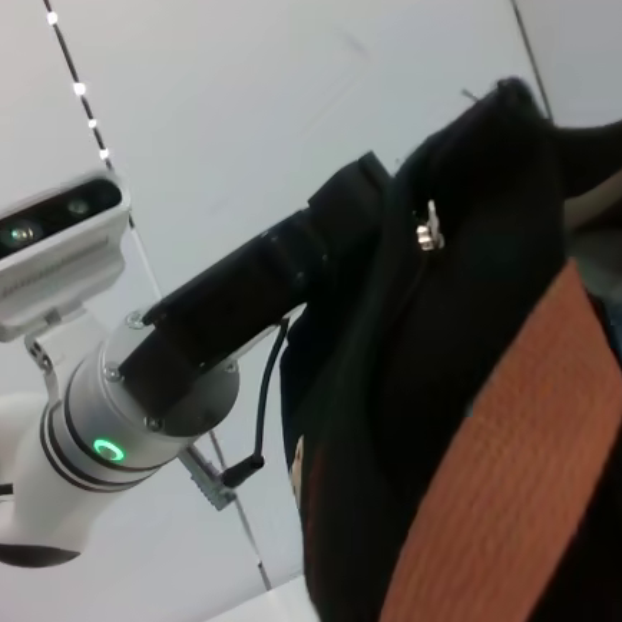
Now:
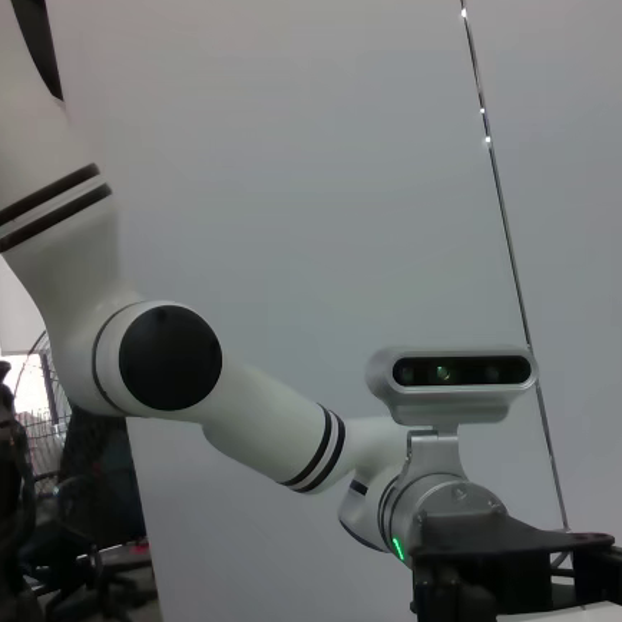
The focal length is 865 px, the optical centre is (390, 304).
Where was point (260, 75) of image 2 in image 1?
out of view
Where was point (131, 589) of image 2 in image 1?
out of view
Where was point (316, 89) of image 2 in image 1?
out of view
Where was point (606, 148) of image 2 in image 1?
[217, 85]
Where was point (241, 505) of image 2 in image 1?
out of view
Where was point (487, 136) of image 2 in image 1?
[77, 80]
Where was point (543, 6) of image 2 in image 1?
out of view
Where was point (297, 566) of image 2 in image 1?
out of view
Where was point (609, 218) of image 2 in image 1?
[233, 162]
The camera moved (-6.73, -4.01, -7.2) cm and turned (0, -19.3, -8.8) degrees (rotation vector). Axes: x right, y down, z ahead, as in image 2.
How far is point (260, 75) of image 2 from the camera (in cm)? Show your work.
Same point in image 1: out of view, so can't triangulate
Depth ≈ 83.1 cm
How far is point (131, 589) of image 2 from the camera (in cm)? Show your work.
Same point in image 1: out of view, so can't triangulate
Depth ≈ 327.9 cm
